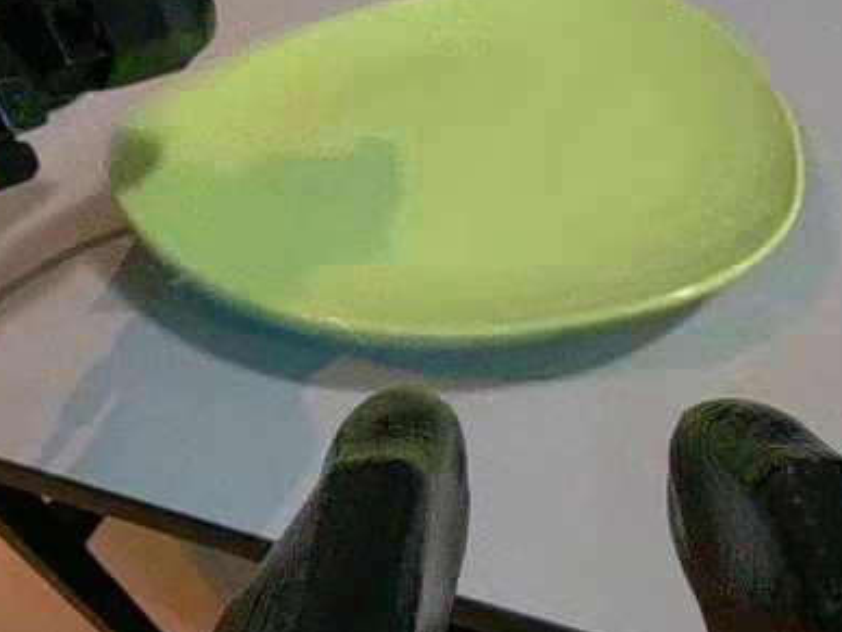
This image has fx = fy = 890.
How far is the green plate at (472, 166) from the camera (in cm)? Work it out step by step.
Physical size ≈ 20.5 cm
Endpoints: (146, 240), (778, 97)
Size in the image = √((778 - 146)² + (240 - 97)²) = 648 px
Distance from the camera = focal length × physical size / size in the image = 890 × 20.5 / 648 = 28.2 cm
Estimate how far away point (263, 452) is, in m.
0.23
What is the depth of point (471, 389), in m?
0.23
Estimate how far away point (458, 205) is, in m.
0.28
